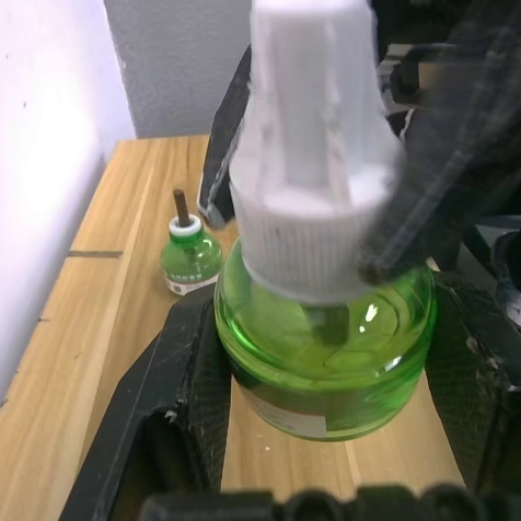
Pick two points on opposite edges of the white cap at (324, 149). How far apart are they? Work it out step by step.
Physical size ≈ 2.1 cm
Endpoints: (240, 138), (393, 159)
Size in pixels = √((393 − 240)² + (159 − 138)²) = 154 px
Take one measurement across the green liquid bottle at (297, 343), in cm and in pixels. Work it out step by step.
Physical size ≈ 3.7 cm
Endpoints: (219, 333), (424, 360)
Size in pixels = √((424 − 219)² + (360 − 333)²) = 207 px
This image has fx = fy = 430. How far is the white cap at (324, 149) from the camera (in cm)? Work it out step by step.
Depth = focal length × physical size ÷ size in pixels = 430 × 2.1 ÷ 154 = 5.9 cm
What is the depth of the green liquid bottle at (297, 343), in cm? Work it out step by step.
Depth = focal length × physical size ÷ size in pixels = 430 × 3.7 ÷ 207 = 7.7 cm
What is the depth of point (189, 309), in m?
0.078
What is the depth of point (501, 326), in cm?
6.9
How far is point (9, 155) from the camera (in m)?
0.305
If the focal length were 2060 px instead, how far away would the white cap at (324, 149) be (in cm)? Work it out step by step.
Depth = focal length × physical size ÷ size in pixels = 2060 × 2.1 ÷ 154 = 28.1 cm
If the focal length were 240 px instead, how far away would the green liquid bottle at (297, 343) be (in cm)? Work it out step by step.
Depth = focal length × physical size ÷ size in pixels = 240 × 3.7 ÷ 207 = 4.3 cm
